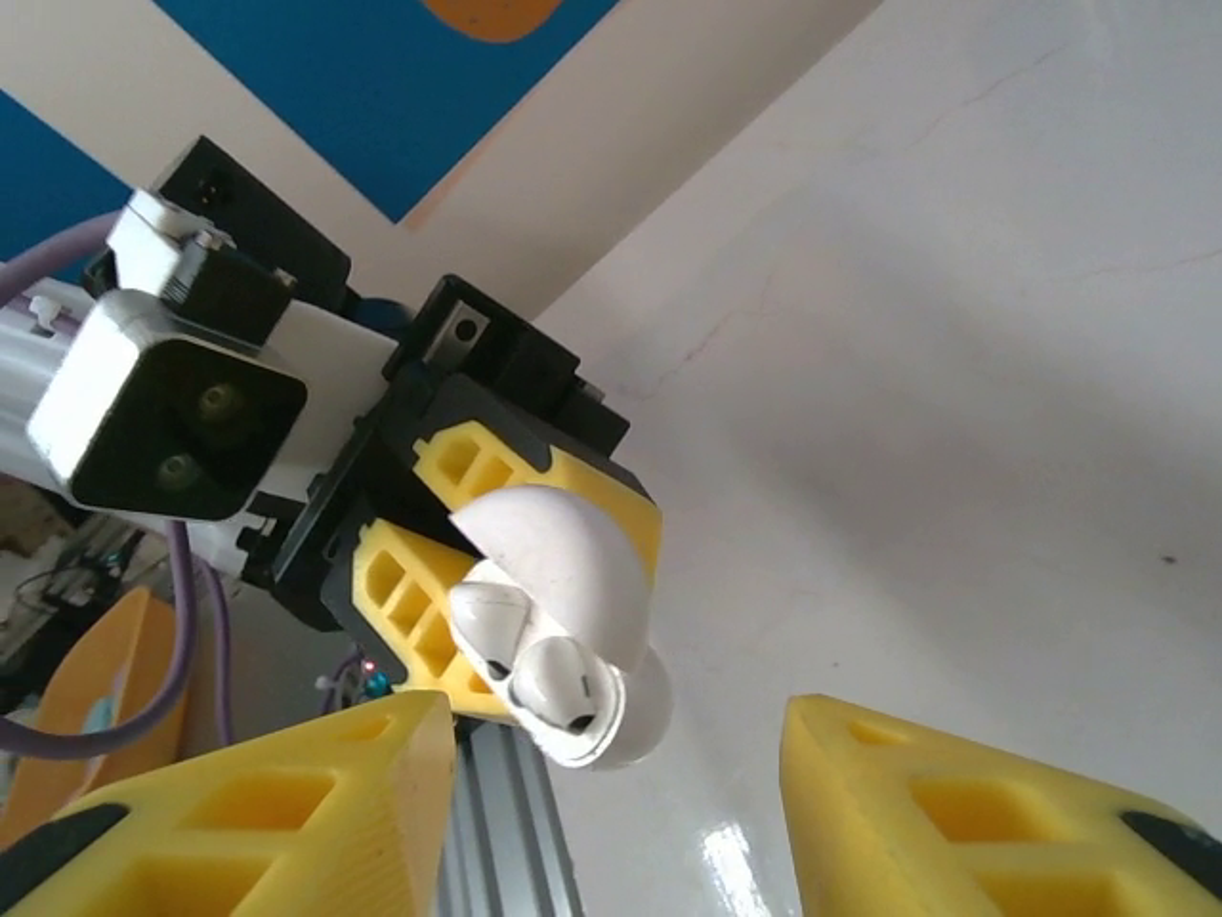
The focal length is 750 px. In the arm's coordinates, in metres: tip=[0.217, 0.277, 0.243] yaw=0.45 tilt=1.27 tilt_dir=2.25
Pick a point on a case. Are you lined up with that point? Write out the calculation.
Case: pixel (608, 711)
Spot straight below the gripper: below the image
Offset right in the image ~ -0.017 m
Offset up in the image ~ 0.014 m
Image right, in the arm's axes = (cos(yaw), sin(yaw)) = (cos(0.45), sin(0.45)) = (0.900, 0.435)
Image up, in the arm's axes = (-sin(yaw), cos(yaw)) = (-0.435, 0.900)
Move = offset right * image right + offset up * image up = -0.017 * (0.900, 0.435) + 0.014 * (-0.435, 0.900) = (-0.021, 0.005) m
Target = tip + move = (0.217, 0.277) + (-0.021, 0.005) = (0.196, 0.282) m
Length of the move = sqrt((-0.021)**2 + 0.005**2) = 0.022 m
Lined up (within 0.02 m)? 0.022 >= 0.02, so no
